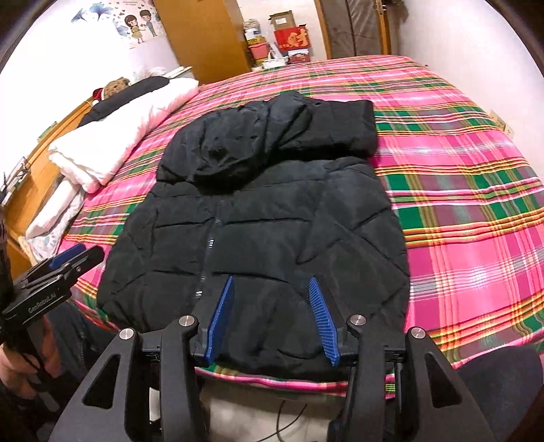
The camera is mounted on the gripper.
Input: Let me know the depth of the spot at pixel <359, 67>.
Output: Around 70.2 cm.
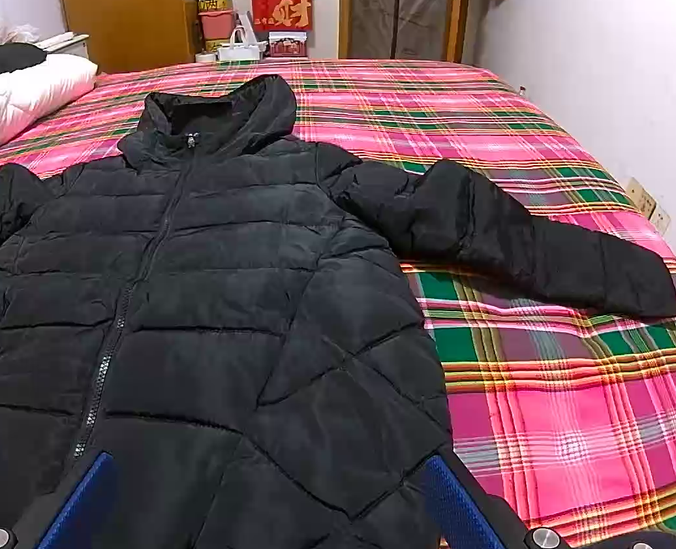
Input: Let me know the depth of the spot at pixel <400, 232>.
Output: Around 41.0 cm.
